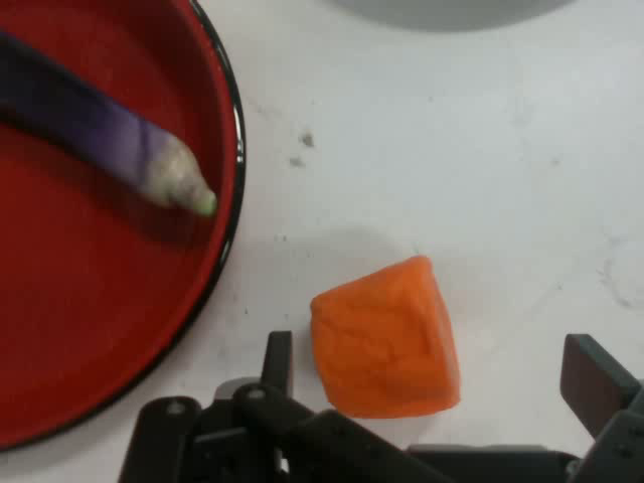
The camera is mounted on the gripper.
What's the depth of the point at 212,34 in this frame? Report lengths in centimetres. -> 26.0 centimetres.
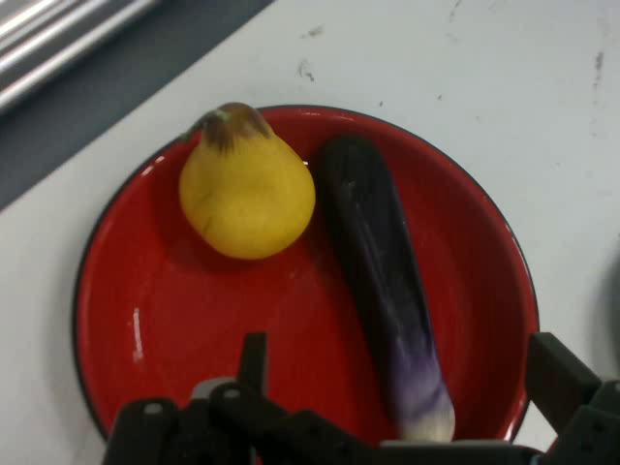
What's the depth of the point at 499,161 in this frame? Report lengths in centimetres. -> 40.5 centimetres.
